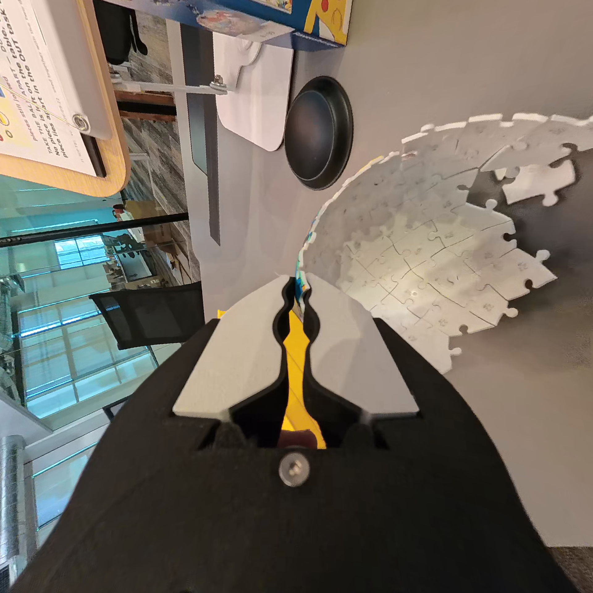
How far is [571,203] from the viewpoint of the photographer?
128 mm

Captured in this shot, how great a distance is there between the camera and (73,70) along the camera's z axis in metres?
0.18

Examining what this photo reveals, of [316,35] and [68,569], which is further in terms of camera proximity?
[316,35]

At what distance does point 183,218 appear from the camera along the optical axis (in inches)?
68.52

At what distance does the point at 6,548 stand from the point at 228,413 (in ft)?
16.06

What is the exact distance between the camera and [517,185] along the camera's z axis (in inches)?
5.48

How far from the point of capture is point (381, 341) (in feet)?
0.28

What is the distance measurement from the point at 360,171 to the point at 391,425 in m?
0.12

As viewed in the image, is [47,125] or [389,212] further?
[47,125]

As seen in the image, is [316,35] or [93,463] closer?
[93,463]

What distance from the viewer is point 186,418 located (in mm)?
62

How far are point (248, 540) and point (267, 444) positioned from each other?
8.4 centimetres

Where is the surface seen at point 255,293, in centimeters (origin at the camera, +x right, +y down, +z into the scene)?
(-1.8, -0.1, 10.9)

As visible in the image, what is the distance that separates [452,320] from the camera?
17.0 centimetres

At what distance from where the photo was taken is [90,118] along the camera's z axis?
200 millimetres

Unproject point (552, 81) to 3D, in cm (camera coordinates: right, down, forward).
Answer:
(12.4, -10.4, 12.1)

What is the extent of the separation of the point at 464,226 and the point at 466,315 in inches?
2.28
